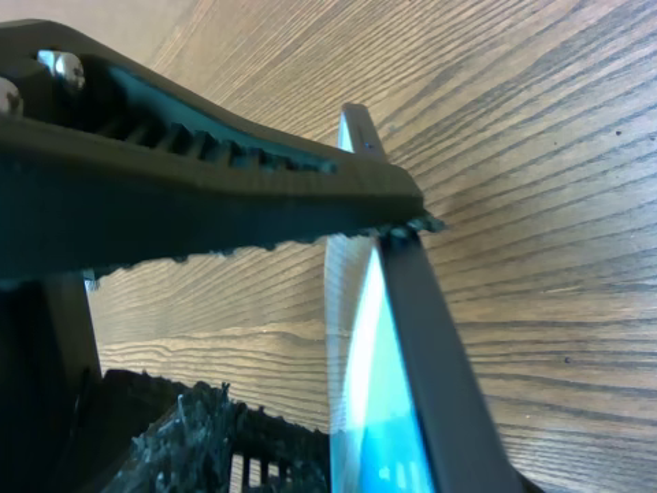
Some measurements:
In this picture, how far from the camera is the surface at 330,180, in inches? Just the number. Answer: 2.7
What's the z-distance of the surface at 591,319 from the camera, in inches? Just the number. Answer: 6.6
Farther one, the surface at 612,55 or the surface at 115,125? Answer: surface at 612,55
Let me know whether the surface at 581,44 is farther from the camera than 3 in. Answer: Yes
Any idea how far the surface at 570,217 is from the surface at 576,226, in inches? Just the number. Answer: 0.2
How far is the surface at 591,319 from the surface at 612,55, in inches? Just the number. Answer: 4.1
